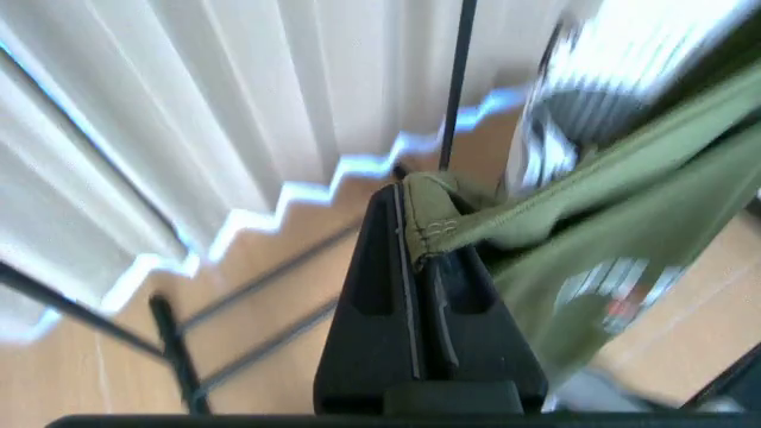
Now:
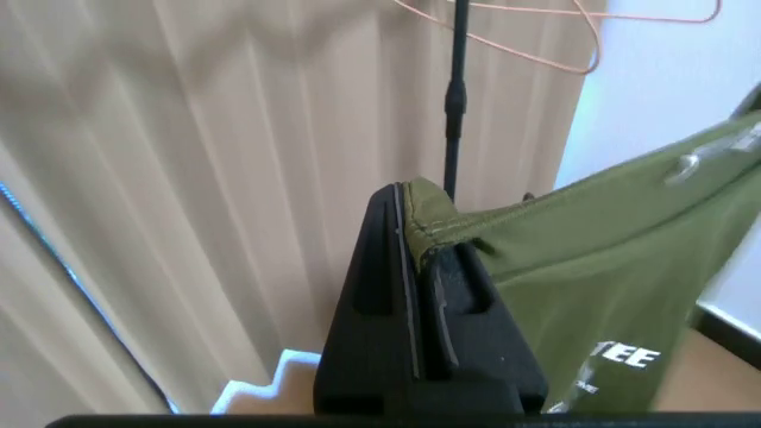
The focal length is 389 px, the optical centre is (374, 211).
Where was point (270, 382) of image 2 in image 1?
[272, 212]
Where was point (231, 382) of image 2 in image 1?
[233, 210]
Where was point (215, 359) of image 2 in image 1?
[215, 189]
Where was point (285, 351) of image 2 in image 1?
[286, 182]
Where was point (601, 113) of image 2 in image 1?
out of view
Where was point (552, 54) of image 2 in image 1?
out of view
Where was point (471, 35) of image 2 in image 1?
out of view
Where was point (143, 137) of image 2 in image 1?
out of view
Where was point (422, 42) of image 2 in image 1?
out of view
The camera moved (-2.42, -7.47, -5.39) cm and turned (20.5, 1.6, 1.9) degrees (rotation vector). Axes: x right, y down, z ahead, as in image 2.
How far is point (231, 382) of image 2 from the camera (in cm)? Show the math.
Match in image 1: (233, 210)
Lens distortion: small
Corrected for the turn = (233, 210) rotated by (-20.5, -1.6, -1.9) degrees = (213, 362)
Shift in y = 362 - 382 = -20 px
Pixels from centre = 362 - 211 = 151 px
Depth = (focal length * move down - pixels from centre * move ahead) / shift = (389 * (-7.47) - 151 * (-5.39)) / (-20) = (-2905.83 - (-813.89)) / (-20) = -2091.94 / (-20) = 104.6 cm
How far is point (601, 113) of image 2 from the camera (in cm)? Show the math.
Match in image 1: out of view, so can't triangulate
Estimated depth: about 120.1 cm
